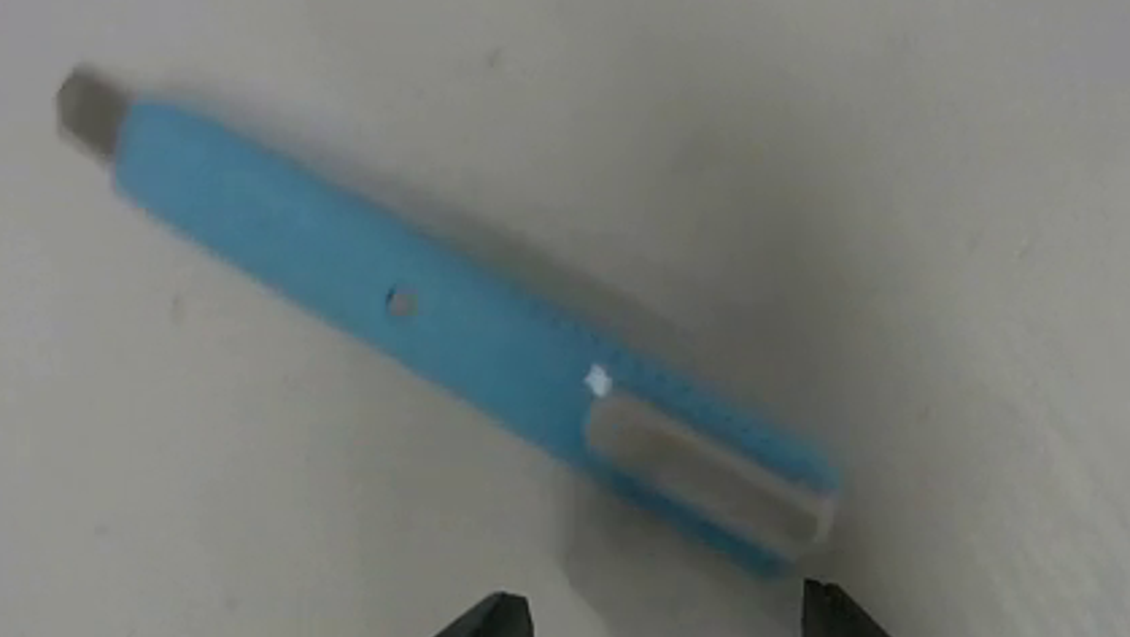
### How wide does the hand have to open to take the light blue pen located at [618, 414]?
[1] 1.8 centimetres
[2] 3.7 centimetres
[1] 1.8 centimetres

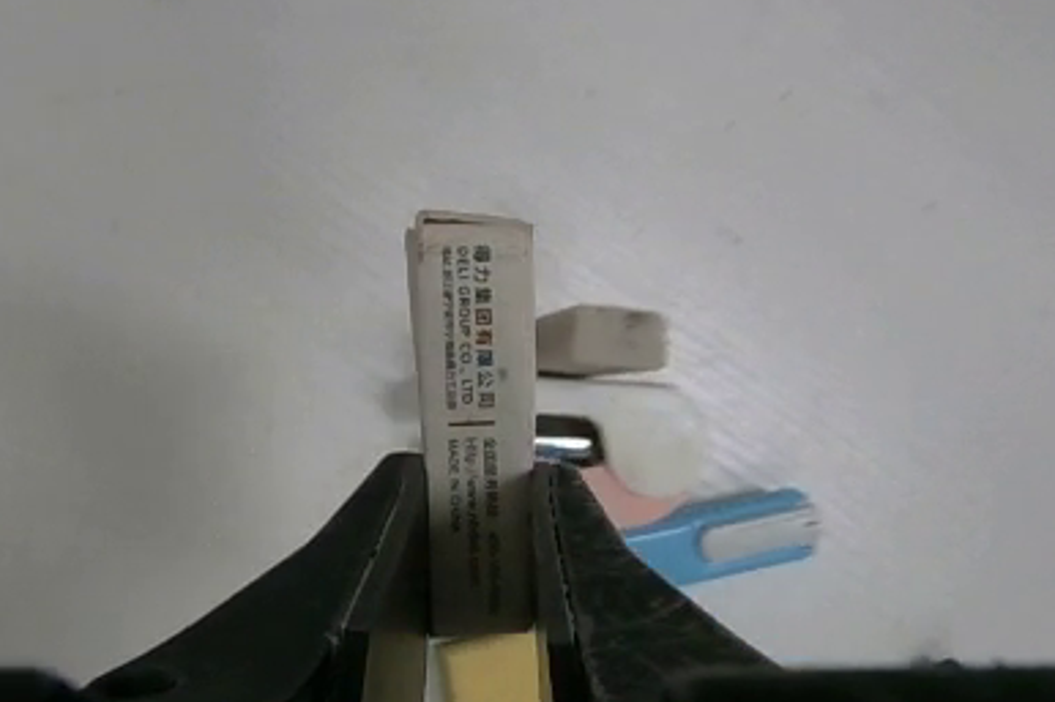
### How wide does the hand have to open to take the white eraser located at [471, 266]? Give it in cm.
1.5 centimetres.

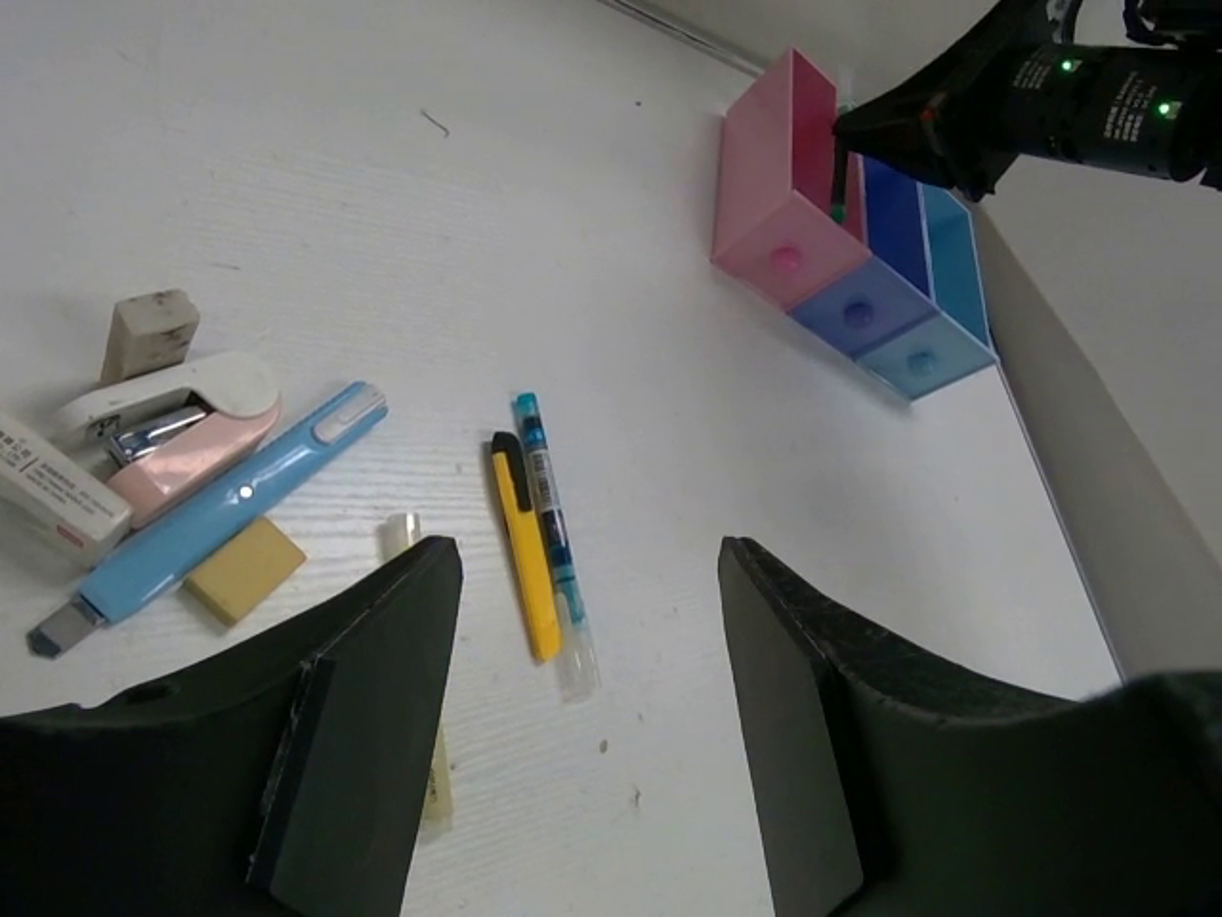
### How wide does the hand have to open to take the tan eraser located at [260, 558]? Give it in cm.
2.2 centimetres.

